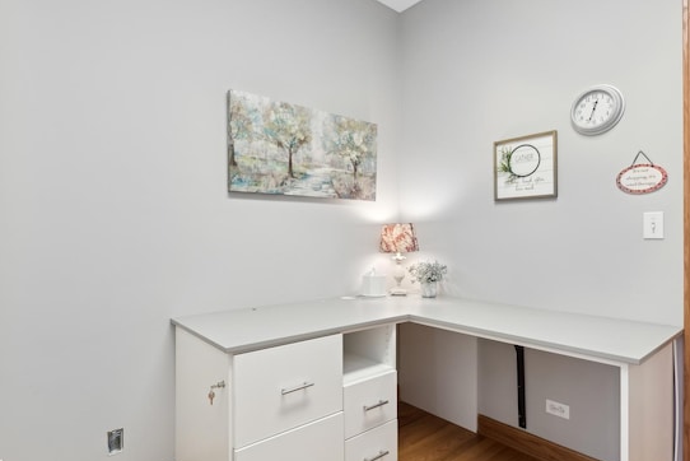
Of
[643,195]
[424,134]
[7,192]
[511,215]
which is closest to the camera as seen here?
[7,192]

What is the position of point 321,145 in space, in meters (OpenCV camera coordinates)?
(-0.14, -0.49, 2.26)

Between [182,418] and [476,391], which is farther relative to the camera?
[476,391]

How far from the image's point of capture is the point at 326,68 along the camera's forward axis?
233 centimetres

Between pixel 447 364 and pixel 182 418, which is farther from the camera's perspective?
pixel 447 364

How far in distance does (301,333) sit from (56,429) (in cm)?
101

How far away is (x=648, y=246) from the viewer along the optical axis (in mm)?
1642

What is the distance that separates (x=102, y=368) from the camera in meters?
1.59

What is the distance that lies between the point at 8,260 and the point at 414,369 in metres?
2.19

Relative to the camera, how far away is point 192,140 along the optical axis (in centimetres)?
183

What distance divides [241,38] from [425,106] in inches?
47.3

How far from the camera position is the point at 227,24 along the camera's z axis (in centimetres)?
195

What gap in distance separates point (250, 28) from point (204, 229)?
107 cm

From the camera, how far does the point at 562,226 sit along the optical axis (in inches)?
75.2

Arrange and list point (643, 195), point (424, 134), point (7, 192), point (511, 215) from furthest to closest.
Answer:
point (424, 134)
point (511, 215)
point (643, 195)
point (7, 192)

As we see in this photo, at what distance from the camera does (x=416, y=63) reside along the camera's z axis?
2.60 m

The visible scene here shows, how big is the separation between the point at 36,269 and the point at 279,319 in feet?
3.10

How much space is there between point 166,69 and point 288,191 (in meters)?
0.80

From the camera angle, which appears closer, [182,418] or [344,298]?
[182,418]

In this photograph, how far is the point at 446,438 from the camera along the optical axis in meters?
2.19

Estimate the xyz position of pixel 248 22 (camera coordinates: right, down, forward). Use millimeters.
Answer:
(-497, -1077, 2020)

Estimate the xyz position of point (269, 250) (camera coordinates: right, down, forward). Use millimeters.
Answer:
(-403, 105, 2082)

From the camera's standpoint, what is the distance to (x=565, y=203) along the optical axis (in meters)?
1.90
